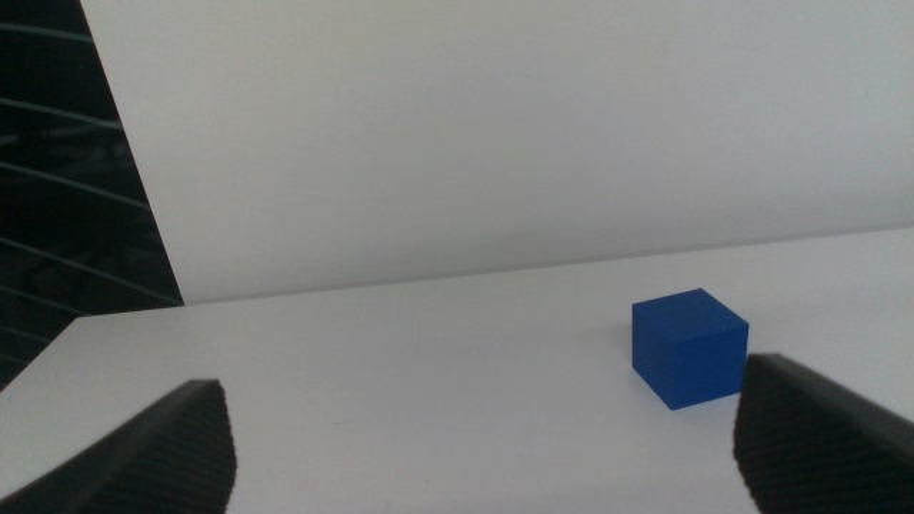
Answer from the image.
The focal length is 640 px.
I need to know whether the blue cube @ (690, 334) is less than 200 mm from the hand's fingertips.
no
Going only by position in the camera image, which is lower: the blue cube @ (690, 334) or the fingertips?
the fingertips
